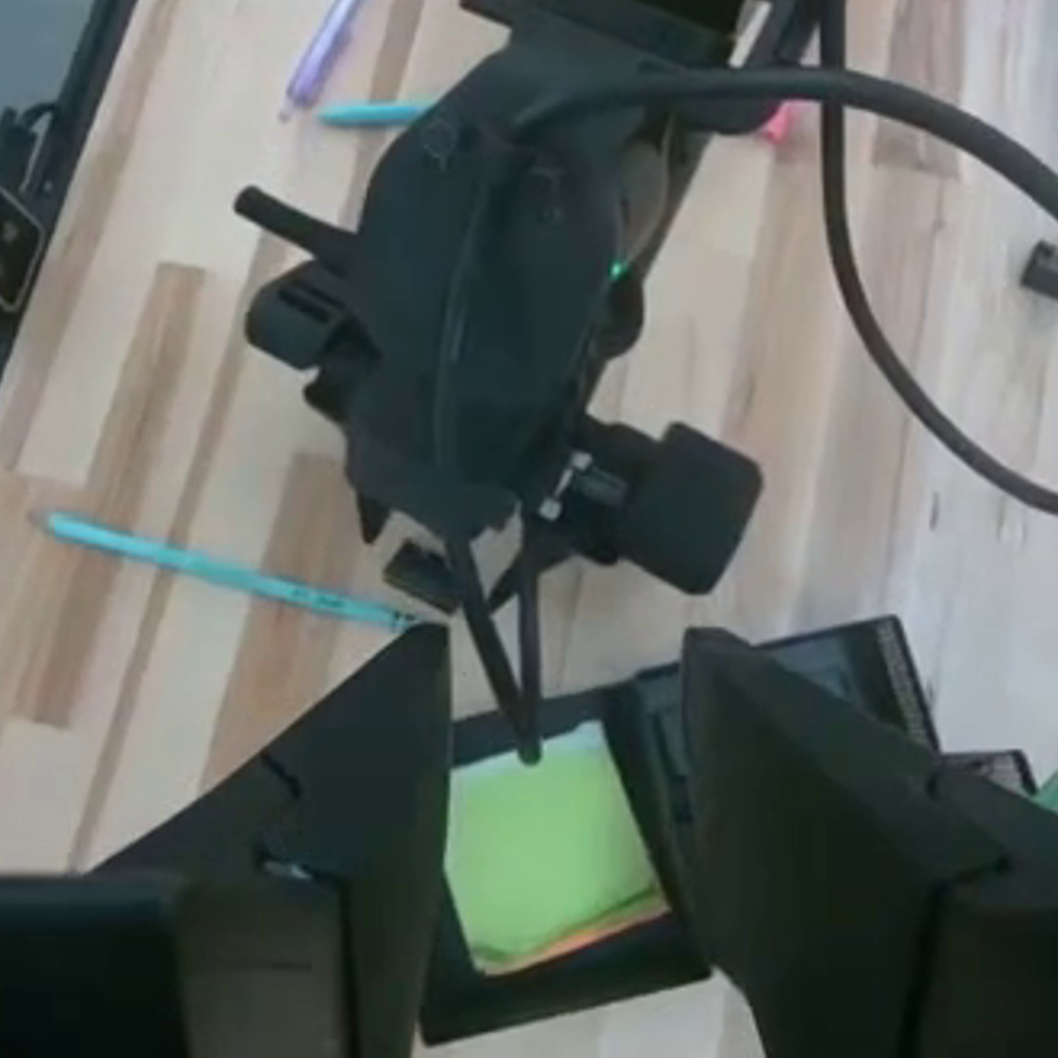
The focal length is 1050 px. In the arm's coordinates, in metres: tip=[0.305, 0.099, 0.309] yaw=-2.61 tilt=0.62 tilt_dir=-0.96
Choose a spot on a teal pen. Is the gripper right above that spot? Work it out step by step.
Teal pen: pixel (85, 532)
Spot straight below the gripper: (542, 738)
Error right in the picture ≈ -0.197 m
Error up in the picture ≈ 0.086 m
Picture right, in the arm's axes = (cos(yaw), sin(yaw)) = (cos(-2.61), sin(-2.61)) = (-0.862, -0.507)
Picture up, in the arm's axes = (-sin(yaw), cos(yaw)) = (0.507, -0.862)
Move = error right × picture right + error up × picture up = -0.197 × (-0.862, -0.507) + 0.086 × (0.507, -0.862) = (0.213, 0.026) m
Target = tip + move = (0.305, 0.099) + (0.213, 0.026) = (0.518, 0.125) m
Length of the move = √(0.213² + 0.026²) = 0.215 m
Lined up (within 0.02 m)? 0.215 ≥ 0.02, so no
